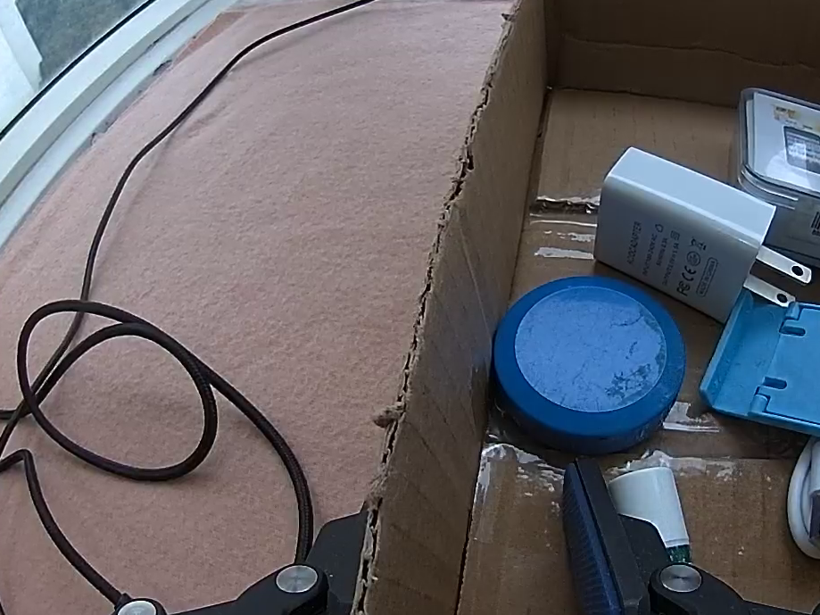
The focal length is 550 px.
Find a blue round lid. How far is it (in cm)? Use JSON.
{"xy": [588, 358], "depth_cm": 13.6}
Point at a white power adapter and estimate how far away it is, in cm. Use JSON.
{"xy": [677, 229], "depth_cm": 13.9}
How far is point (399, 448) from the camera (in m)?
0.079
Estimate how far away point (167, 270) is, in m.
0.190
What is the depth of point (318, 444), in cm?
14.7
